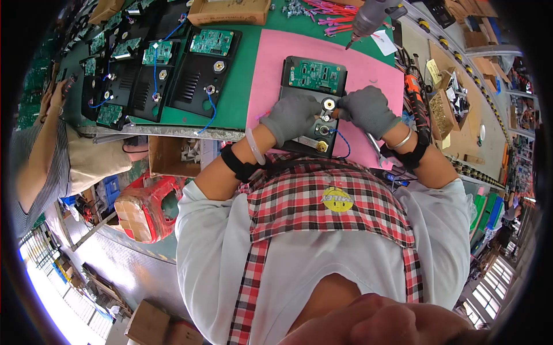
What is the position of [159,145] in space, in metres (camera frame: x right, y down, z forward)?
(-0.570, -0.112, 0.706)

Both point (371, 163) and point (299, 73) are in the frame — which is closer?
point (299, 73)

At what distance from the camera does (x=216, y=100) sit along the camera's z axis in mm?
326

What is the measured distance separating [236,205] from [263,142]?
0.11m

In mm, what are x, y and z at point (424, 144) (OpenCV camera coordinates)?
(245, -40, 219)

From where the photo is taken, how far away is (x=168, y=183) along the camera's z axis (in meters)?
0.88

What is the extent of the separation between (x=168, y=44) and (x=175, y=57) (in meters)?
0.04

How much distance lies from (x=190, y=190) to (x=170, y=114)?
20.3cm

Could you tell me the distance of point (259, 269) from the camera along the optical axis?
0.558ft

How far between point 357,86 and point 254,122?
0.829ft

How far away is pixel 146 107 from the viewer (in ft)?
1.06

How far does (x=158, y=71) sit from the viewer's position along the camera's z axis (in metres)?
0.29

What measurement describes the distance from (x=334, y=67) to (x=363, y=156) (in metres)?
0.21

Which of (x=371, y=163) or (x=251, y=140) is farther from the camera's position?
(x=371, y=163)

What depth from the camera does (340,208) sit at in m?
0.18

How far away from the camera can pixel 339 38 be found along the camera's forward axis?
32.0 cm

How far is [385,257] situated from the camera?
15.5 centimetres

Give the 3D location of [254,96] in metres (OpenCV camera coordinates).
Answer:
(-0.049, -0.150, 0.342)

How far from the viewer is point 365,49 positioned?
33.1 cm

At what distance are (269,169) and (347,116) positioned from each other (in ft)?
0.60
